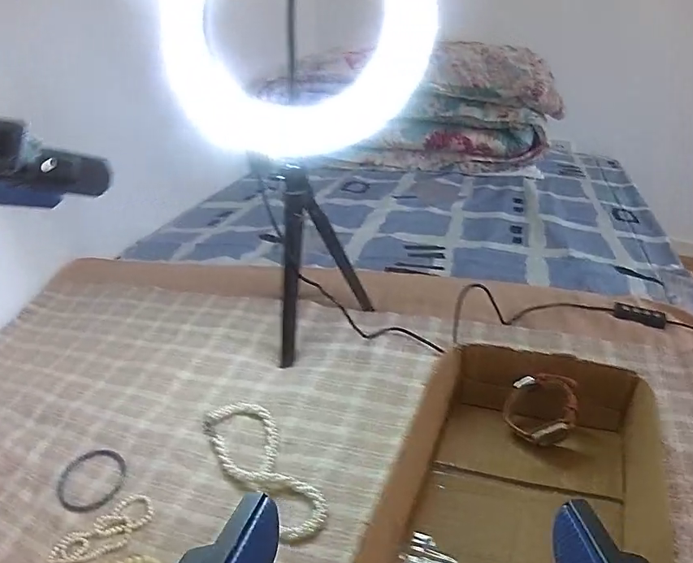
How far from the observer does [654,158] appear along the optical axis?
1.399 meters

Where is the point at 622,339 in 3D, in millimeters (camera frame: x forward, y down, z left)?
(499, 58, -309)

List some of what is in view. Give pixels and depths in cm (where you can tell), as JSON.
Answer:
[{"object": "ring light", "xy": [296, 19]}, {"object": "open cardboard box", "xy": [397, 501], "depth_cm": 29.2}, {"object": "brown bangle", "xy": [542, 413]}]

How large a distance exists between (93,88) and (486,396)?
0.824 metres

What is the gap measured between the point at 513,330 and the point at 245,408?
0.976ft

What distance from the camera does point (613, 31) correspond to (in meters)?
1.275

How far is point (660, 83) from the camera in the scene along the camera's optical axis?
4.217 ft

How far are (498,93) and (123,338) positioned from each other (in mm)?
895

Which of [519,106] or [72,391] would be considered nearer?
[72,391]

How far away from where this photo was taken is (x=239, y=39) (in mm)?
1182

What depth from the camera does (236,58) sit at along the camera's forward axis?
3.894 feet

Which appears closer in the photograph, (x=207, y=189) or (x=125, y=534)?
(x=125, y=534)

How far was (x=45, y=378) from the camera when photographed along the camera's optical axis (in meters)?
0.516

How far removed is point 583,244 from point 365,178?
1.803ft

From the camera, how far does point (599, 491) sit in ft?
1.029

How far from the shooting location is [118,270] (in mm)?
749

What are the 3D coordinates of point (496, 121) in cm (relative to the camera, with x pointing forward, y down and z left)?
(109.2, -38.4, -33.6)

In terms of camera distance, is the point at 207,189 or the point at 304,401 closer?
the point at 304,401
